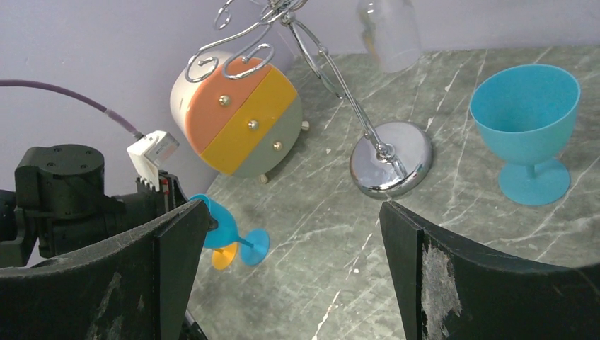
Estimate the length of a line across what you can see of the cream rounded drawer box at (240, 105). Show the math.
Physical size ≈ 22.2 cm
Edge pixels: (200, 157), (272, 65)
Size in pixels = √((272 − 200)² + (157 − 65)²) = 117 px
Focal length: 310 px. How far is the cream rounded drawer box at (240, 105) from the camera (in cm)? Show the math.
Depth = focal length × physical size / size in pixels = 310 × 22.2 / 117 = 58.8 cm
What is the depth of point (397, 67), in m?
0.399
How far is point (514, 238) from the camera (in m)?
0.375
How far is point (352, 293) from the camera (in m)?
0.458
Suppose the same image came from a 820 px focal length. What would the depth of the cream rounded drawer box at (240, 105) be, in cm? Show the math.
Depth = focal length × physical size / size in pixels = 820 × 22.2 / 117 = 155.6 cm
